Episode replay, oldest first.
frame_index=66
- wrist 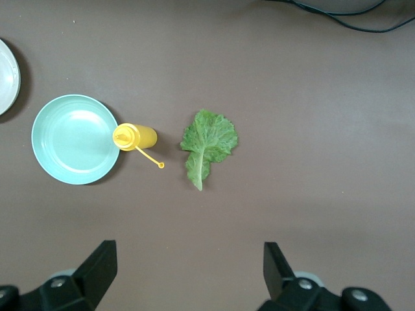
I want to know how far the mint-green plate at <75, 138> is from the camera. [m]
0.568 m

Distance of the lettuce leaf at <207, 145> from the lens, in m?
0.550 m

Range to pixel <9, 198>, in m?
0.588 m

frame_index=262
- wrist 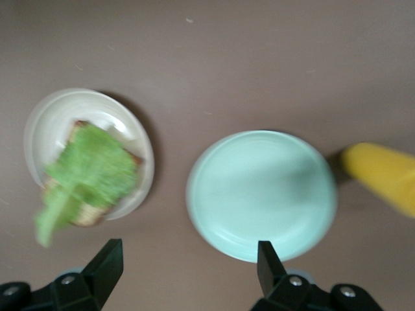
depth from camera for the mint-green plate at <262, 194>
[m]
0.369 m

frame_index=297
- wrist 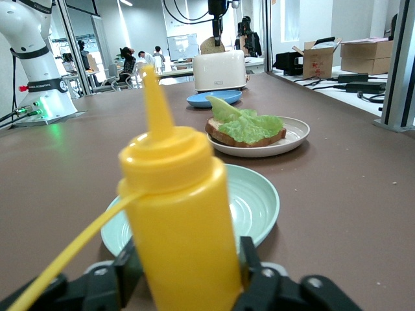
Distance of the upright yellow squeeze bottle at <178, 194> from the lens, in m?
0.084 m

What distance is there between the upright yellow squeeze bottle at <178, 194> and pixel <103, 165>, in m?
0.451 m

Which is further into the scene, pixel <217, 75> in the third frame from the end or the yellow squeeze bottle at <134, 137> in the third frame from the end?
Pixel <217, 75> in the third frame from the end

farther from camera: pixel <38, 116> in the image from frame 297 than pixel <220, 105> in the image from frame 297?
Yes

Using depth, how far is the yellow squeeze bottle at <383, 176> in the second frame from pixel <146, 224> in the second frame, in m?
0.335 m

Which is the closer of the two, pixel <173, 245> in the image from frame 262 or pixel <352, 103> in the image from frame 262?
Pixel <352, 103> in the image from frame 262

